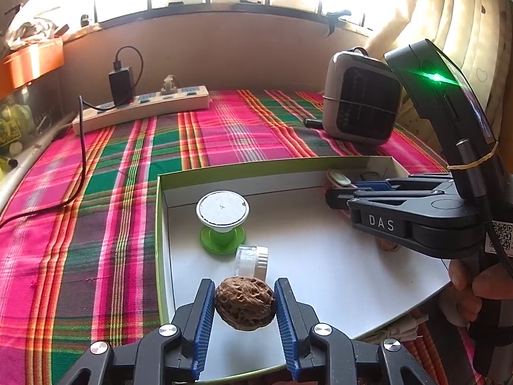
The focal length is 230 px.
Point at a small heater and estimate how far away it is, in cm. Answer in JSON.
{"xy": [362, 93], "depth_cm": 24.3}
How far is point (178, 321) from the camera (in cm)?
8.4
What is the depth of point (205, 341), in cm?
8.2
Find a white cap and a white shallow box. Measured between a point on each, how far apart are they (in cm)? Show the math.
White cap: at (251, 259), depth ≈ 13.0 cm
White shallow box: at (358, 287), depth ≈ 14.8 cm
Difference in the image plane ≈ 8.1 cm
Depth difference = 14.8 - 13.0 = 1.8 cm
Straight-line distance = √(difference in the image plane² + depth difference²) = √(8.1² + 1.8²) = 8.3 cm
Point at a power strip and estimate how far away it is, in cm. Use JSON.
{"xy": [194, 97], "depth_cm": 34.2}
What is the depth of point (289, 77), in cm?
49.5
